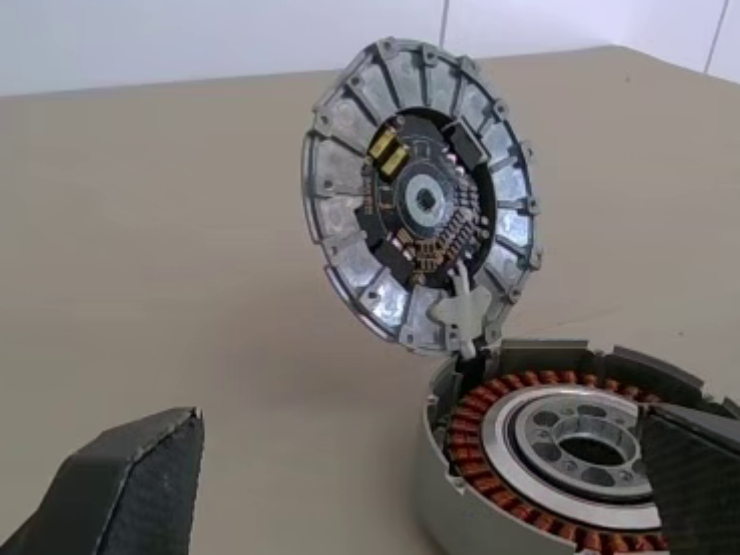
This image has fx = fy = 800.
How much greater is the camera distance to pixel (113, 23) than to the housing seen at (564, 505) in cm? No need to be exact. Approximately 38 cm.
Between pixel (343, 483) and pixel (724, 41), which is further from where the shot was taken? Pixel (724, 41).
10 cm — is pixel (410, 531) closer than that to the camera? No.
